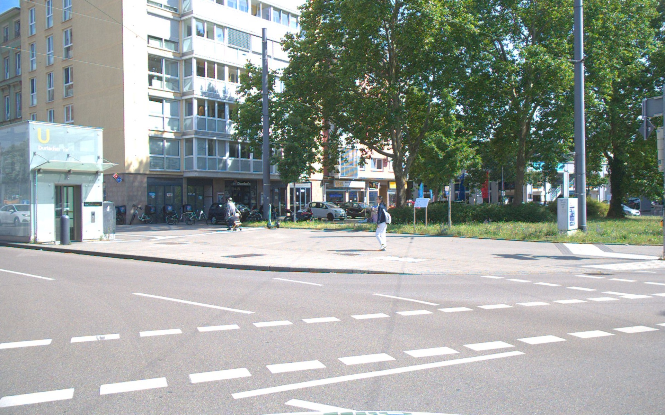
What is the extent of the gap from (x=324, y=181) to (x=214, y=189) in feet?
42.4

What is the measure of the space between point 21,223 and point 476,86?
1025 inches

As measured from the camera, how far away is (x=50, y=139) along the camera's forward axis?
20.6 metres

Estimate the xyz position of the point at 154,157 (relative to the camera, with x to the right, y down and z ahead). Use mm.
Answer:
(-12755, -3109, 38828)

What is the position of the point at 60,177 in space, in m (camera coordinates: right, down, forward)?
(-10.41, -0.95, 20.95)

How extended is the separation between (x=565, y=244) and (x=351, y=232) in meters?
8.80

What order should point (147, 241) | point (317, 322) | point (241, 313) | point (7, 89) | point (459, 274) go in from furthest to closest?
point (7, 89) → point (147, 241) → point (459, 274) → point (241, 313) → point (317, 322)

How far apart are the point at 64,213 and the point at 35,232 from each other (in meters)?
1.53

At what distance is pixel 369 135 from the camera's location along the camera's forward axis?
37666mm

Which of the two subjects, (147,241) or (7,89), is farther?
(7,89)

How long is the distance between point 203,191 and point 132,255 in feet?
88.0

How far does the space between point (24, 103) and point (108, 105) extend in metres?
13.3

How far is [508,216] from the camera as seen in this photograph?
35.7 m

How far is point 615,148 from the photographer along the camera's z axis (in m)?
41.7

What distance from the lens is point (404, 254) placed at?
16.1 m

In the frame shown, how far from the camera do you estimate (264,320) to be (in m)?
7.15

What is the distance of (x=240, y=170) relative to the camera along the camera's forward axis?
141 feet

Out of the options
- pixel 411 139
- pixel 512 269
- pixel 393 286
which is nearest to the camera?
pixel 393 286

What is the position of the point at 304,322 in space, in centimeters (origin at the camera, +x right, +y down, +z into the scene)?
(-41, 140, 696)

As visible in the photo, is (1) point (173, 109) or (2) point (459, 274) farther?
(1) point (173, 109)

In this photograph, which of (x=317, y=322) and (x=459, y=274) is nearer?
(x=317, y=322)

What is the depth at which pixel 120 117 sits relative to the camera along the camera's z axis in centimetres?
3725

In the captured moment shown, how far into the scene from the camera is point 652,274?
12.0 metres
